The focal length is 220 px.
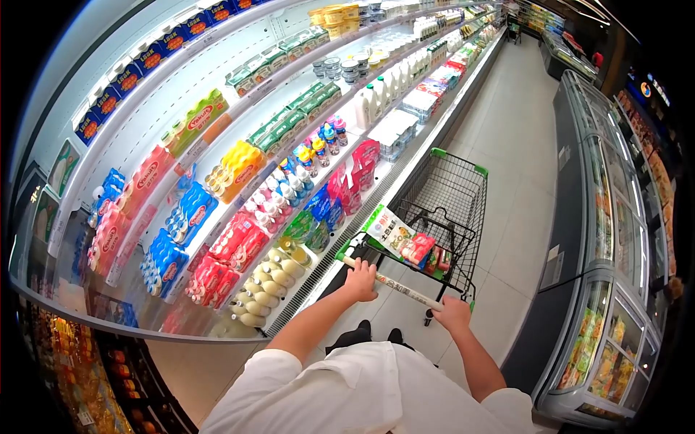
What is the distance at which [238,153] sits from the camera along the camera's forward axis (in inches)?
29.09

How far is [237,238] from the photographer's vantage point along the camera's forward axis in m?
0.942

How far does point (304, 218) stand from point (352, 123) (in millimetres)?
643

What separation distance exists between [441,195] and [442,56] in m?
1.591

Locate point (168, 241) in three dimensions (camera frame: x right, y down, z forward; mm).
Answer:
(-673, 55, 630)

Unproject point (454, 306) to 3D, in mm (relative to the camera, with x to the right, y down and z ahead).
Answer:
(345, 261, 637)

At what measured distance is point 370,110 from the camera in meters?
1.190

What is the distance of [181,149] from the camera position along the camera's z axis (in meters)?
0.470

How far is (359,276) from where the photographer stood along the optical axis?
28.29 inches

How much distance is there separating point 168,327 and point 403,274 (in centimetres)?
173.0

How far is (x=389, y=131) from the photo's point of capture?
1438 mm

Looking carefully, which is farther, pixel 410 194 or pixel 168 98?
pixel 410 194

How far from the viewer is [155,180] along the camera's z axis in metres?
0.442

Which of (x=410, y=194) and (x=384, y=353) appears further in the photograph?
(x=410, y=194)

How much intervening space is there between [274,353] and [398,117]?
164.5cm

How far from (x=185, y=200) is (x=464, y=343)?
1.071 meters

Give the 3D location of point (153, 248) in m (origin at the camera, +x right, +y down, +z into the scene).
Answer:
(-0.774, 0.087, 0.629)

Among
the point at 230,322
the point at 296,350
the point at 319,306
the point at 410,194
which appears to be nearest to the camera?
the point at 296,350

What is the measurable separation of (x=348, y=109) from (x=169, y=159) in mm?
984

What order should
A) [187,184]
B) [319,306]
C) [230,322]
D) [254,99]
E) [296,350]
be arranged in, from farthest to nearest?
[230,322] → [187,184] → [254,99] → [319,306] → [296,350]

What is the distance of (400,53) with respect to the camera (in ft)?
3.541

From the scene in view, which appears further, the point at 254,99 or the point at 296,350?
the point at 254,99

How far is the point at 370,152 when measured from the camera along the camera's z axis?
149.0 cm
